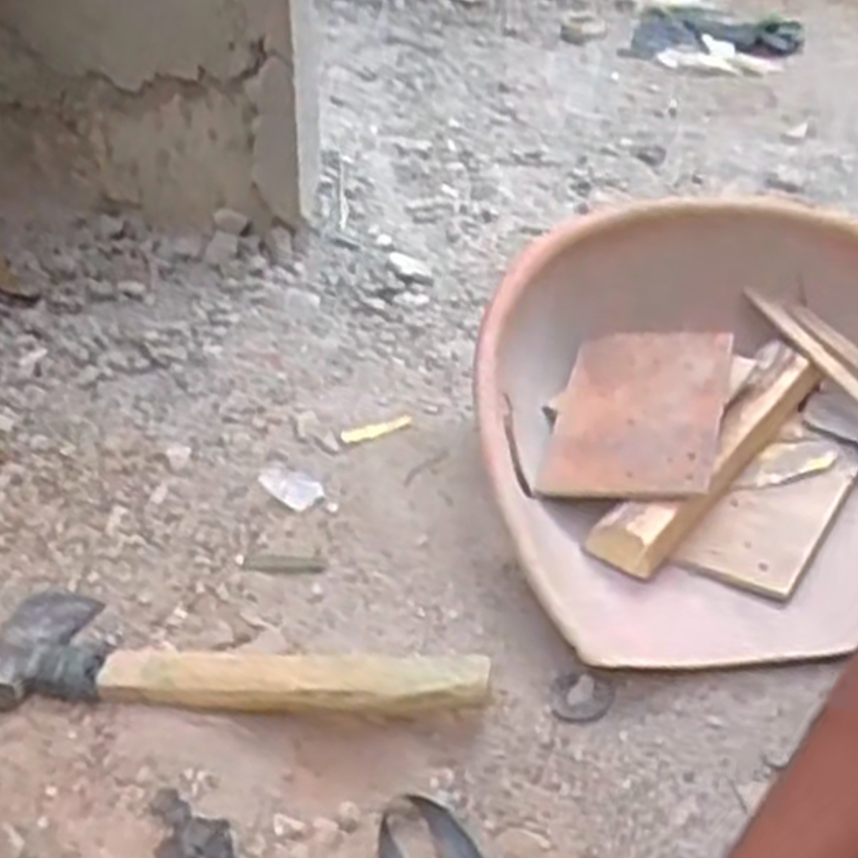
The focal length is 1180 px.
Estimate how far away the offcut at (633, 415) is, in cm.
91.8
